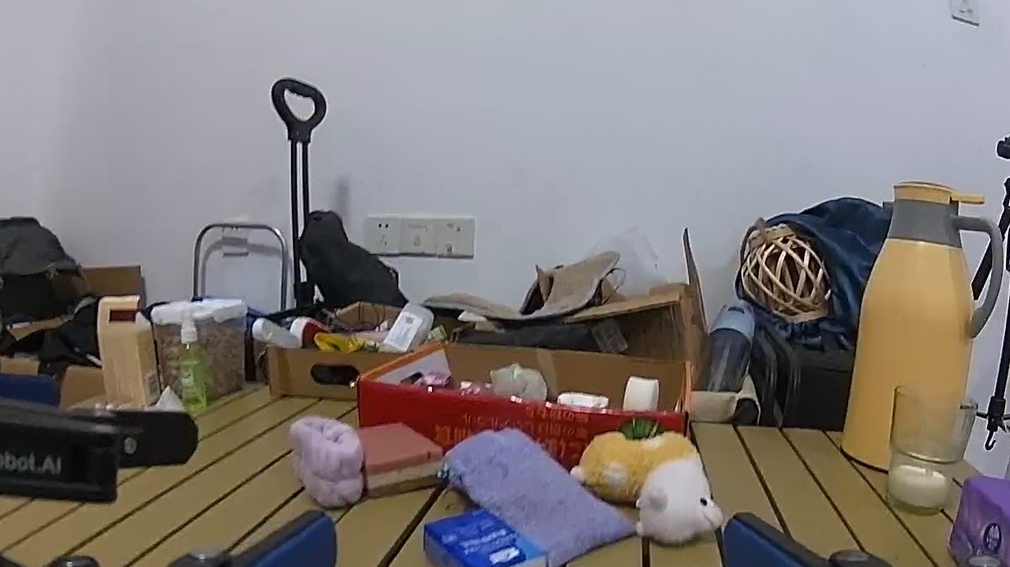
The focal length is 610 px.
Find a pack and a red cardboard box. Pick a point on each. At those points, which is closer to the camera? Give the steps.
Pack: pixel (20, 275), depth ≈ 120.1 cm
Red cardboard box: pixel (445, 417), depth ≈ 58.2 cm
Comparison: 58.2 < 120.1
Closer to the camera: red cardboard box
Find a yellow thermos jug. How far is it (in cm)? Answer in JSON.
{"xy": [920, 324], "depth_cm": 53.1}
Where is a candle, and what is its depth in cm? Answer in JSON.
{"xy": [920, 486], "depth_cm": 47.0}
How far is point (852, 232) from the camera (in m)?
1.020
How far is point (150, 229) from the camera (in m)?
1.427
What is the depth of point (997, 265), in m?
0.478
